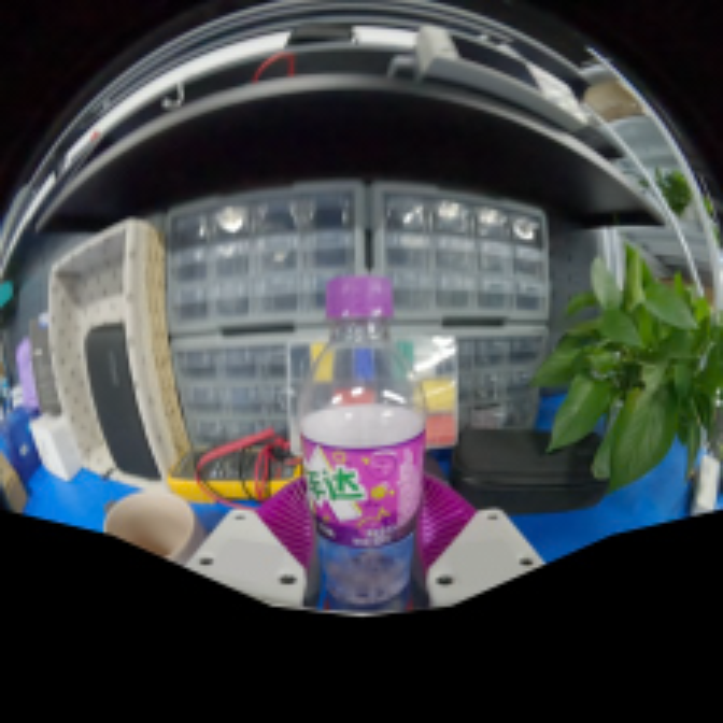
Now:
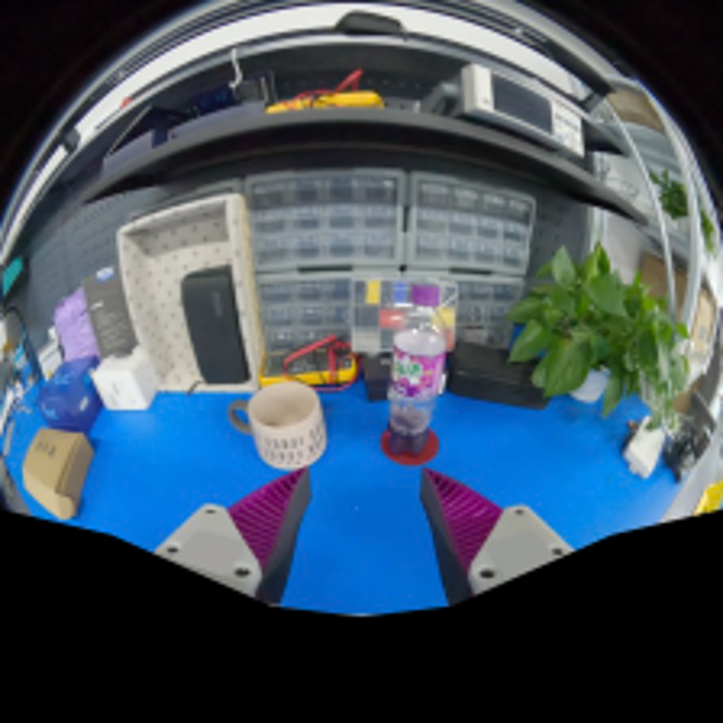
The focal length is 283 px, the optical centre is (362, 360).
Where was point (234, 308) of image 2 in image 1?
[128, 375]
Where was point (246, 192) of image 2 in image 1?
[166, 227]
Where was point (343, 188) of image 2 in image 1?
[279, 212]
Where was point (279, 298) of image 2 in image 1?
[202, 372]
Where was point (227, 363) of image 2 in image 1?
[133, 449]
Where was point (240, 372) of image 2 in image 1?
[148, 465]
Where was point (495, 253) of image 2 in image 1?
[505, 291]
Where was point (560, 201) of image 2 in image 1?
[567, 230]
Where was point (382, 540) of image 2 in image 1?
out of view
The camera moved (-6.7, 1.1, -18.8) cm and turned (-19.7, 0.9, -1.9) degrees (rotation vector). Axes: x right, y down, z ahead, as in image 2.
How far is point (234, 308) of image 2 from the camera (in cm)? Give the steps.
Same point in image 1: (128, 375)
Lens distortion: too large to triangulate
Estimated depth ≈ 41.6 cm
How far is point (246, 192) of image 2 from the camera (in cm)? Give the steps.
Same point in image 1: (166, 227)
Lens distortion: too large to triangulate
Estimated depth ≈ 38.8 cm
